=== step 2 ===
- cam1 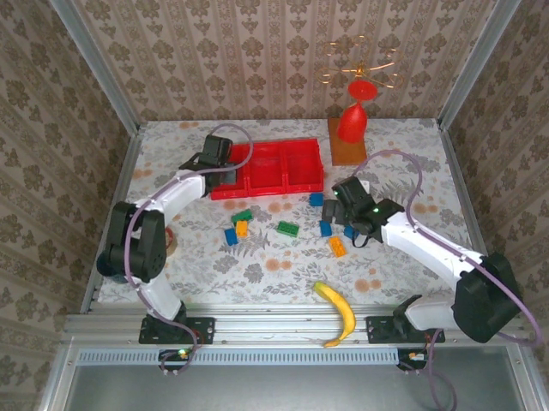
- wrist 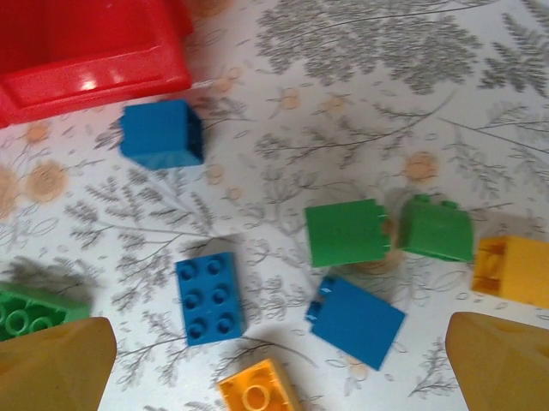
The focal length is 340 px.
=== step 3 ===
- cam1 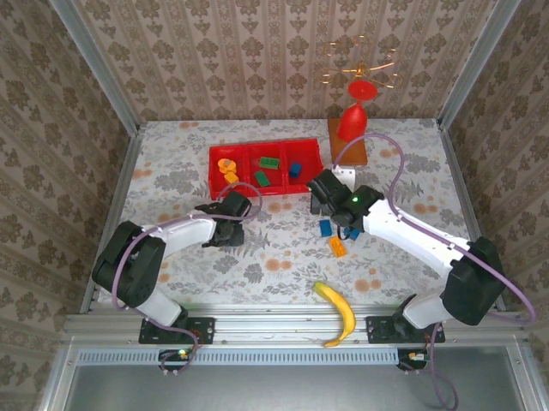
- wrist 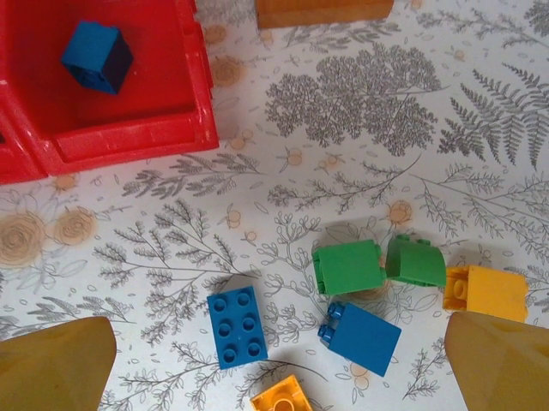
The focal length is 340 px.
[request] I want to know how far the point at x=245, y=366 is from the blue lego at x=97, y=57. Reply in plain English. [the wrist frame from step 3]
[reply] It comes to 9.8 inches.
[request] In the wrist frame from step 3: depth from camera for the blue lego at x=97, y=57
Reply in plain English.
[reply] Its depth is about 9.7 inches.
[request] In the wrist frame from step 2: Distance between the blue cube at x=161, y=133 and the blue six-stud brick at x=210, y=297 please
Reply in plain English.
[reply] It comes to 3.8 inches.
